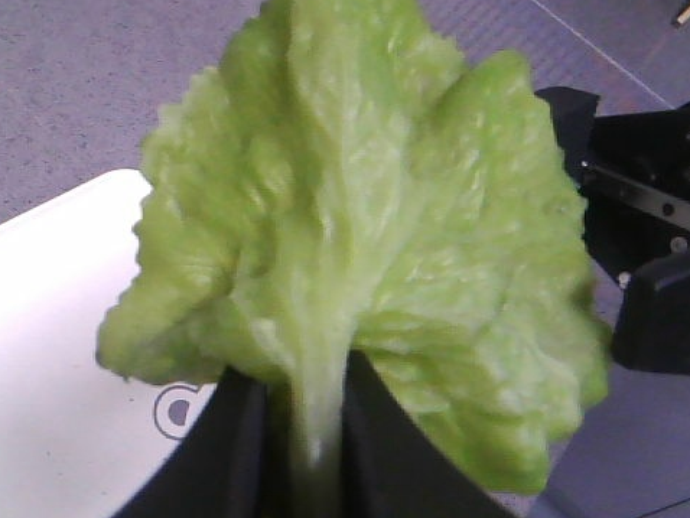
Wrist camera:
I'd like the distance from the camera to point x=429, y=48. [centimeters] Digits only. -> 13.5
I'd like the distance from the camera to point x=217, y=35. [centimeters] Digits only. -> 67.7
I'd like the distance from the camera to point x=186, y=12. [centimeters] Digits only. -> 67.9
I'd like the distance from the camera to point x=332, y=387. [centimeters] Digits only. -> 10.4
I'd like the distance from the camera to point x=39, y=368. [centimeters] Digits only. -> 43.0
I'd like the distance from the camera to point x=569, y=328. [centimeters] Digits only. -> 15.3
